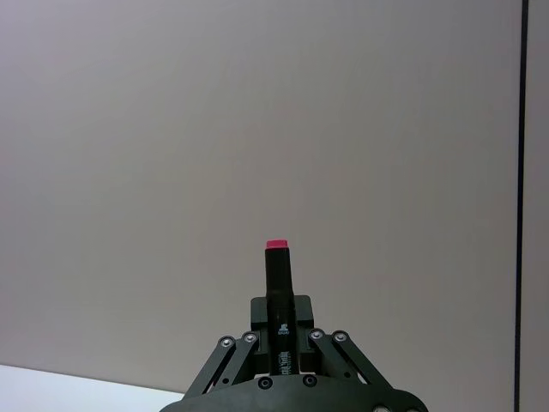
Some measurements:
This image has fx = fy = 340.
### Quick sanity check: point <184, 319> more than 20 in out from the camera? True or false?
False.

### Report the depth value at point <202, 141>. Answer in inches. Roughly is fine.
~14 in.

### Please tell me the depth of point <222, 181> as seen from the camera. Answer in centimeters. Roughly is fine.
~36 cm.

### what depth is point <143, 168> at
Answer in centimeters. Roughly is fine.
~39 cm.

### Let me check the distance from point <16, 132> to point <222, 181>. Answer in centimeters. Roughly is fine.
~30 cm.

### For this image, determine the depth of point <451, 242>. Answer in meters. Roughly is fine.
~0.30 m.

